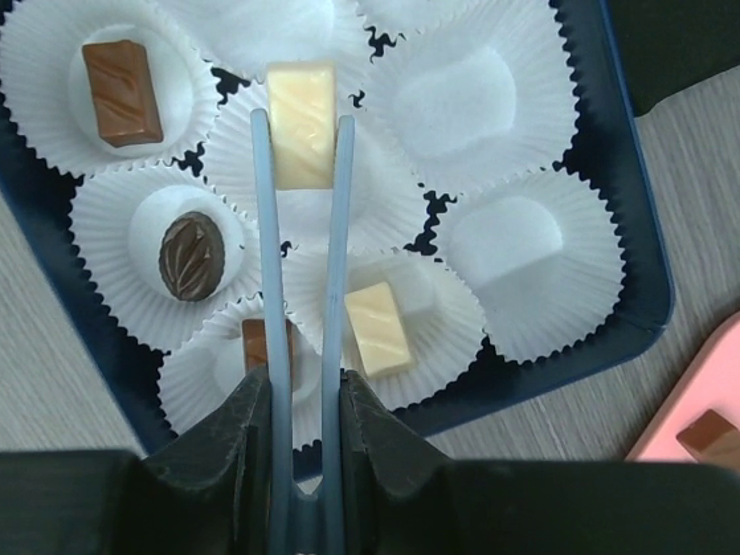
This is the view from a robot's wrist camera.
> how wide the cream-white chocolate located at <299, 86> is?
Best guess: 1.8 centimetres.
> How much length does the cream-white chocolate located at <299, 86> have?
Approximately 3.4 centimetres.
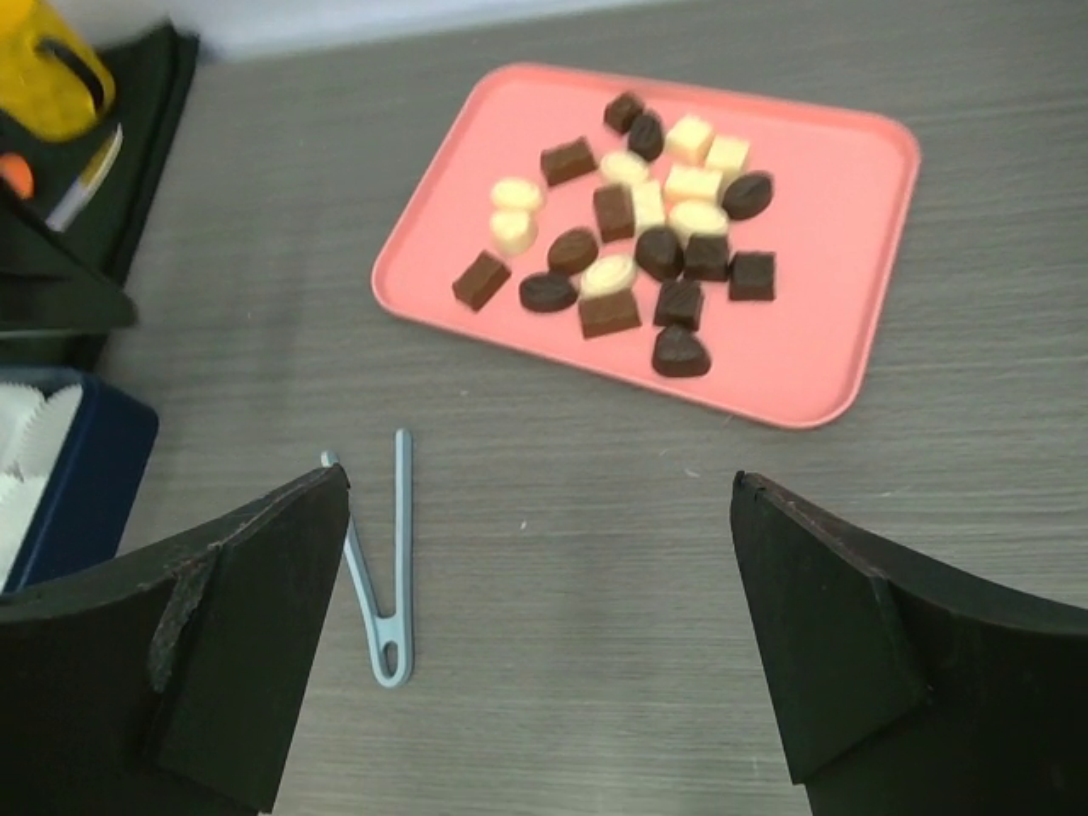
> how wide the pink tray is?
Best guess: 30.7 centimetres.
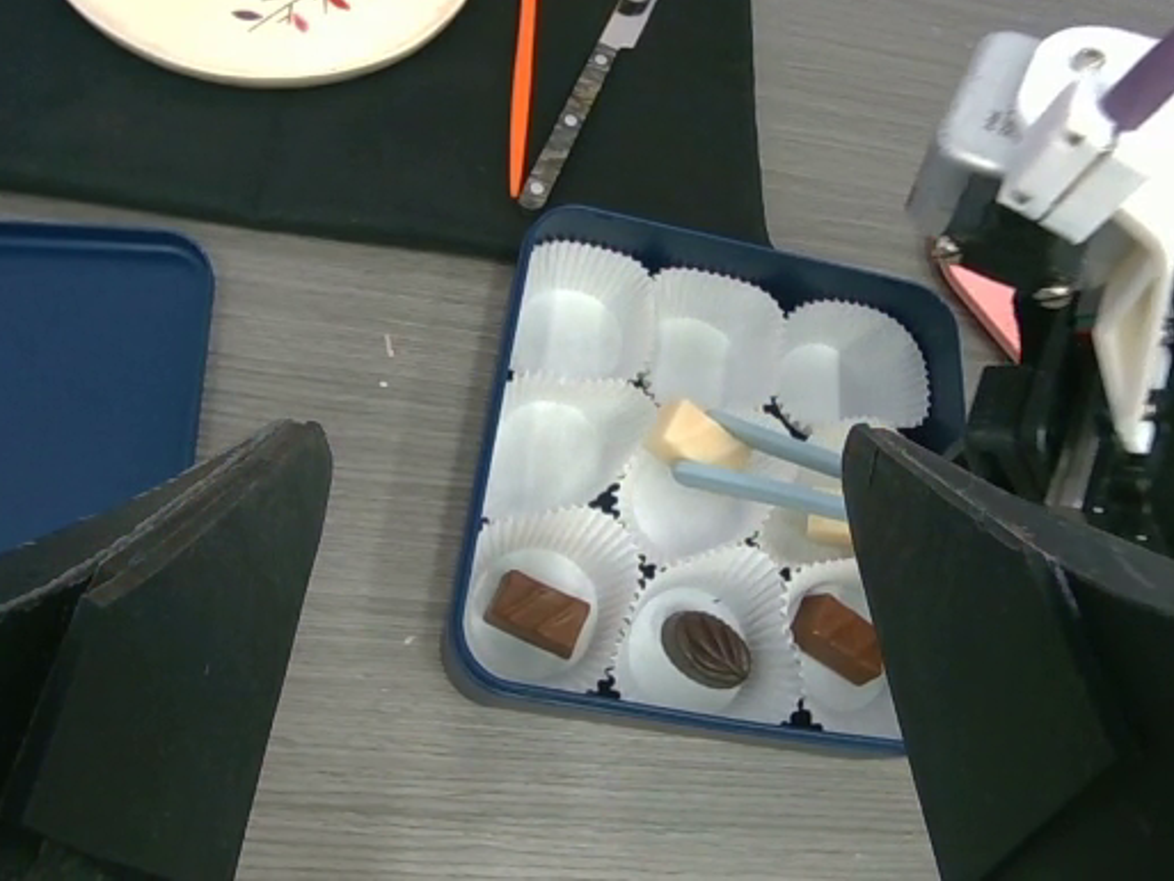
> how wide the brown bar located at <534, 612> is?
Best guess: 2.1 centimetres.
